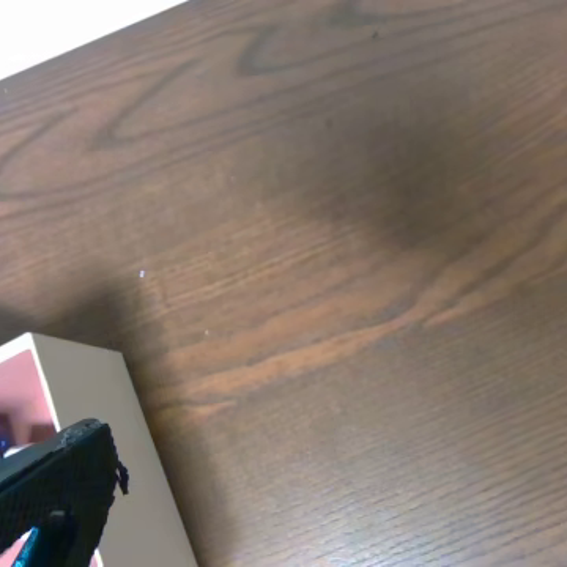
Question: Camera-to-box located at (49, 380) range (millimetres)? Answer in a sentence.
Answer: The box appears at a camera distance of 279 mm.

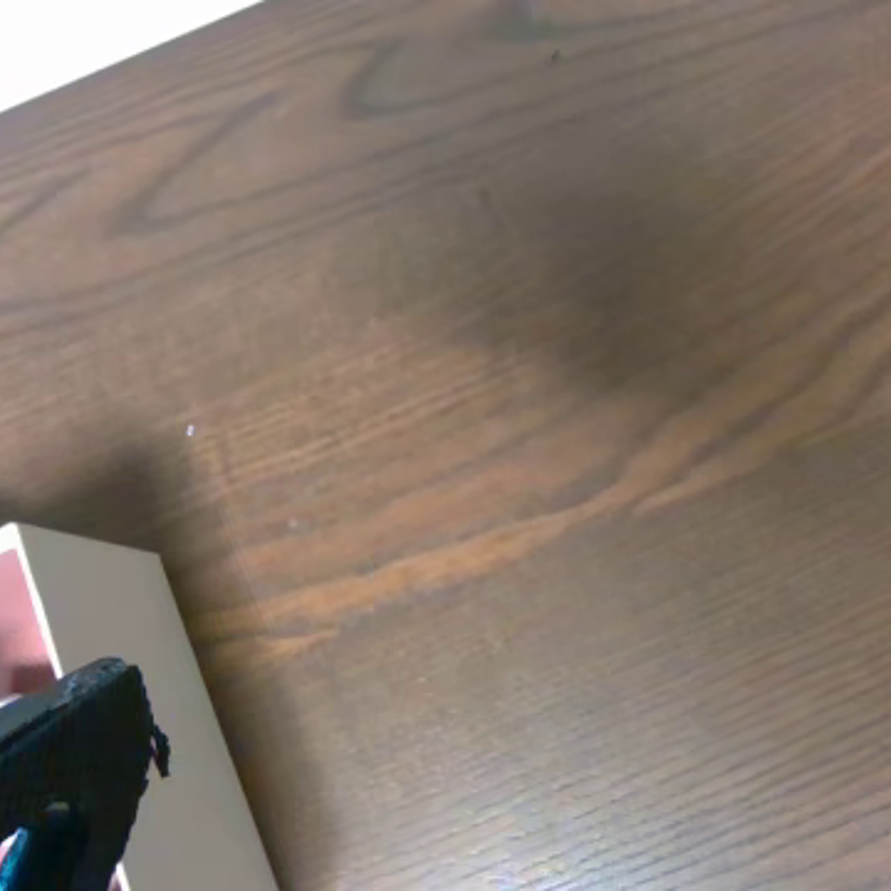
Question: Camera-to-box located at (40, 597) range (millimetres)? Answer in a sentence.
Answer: The box appears at a camera distance of 276 mm.

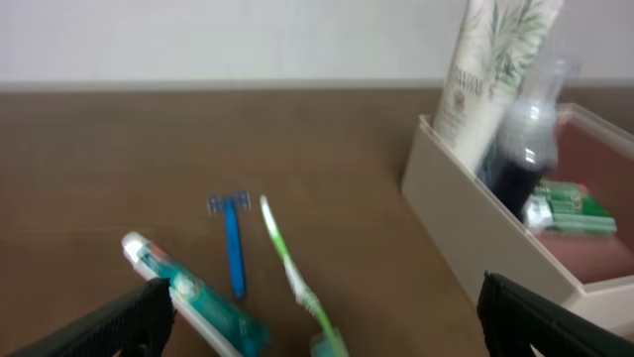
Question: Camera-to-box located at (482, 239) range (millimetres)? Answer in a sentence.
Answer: The box appears at a camera distance of 238 mm.

